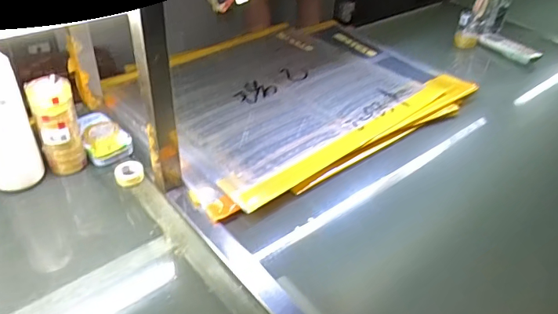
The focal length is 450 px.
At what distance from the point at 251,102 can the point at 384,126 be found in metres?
0.233

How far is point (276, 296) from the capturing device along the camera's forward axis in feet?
1.658

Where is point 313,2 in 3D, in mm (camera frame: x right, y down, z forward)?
(137, -618, 1806)

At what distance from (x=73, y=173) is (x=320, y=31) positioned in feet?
2.056

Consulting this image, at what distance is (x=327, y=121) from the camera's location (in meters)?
0.758

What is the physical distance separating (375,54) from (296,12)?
3.078 feet

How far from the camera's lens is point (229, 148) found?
692mm

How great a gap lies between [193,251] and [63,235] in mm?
279

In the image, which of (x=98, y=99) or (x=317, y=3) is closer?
(x=98, y=99)

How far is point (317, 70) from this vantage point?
88.6 cm

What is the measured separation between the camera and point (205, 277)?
20.64 inches

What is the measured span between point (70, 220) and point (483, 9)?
3.147 feet

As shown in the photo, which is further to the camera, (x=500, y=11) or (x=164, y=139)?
(x=500, y=11)

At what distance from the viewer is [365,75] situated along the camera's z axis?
888 mm

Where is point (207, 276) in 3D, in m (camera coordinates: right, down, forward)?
(-0.084, 0.139, 0.525)

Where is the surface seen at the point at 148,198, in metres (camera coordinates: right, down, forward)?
(-0.178, 0.057, 0.613)

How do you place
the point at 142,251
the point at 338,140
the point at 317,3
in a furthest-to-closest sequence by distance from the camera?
the point at 317,3, the point at 338,140, the point at 142,251

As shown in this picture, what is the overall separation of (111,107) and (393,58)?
56.7 centimetres

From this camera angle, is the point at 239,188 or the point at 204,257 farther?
the point at 239,188

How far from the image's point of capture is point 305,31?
1.033 metres

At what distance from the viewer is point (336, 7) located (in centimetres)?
210.0

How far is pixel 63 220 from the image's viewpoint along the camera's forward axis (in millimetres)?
695

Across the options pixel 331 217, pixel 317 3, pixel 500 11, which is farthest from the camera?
pixel 317 3
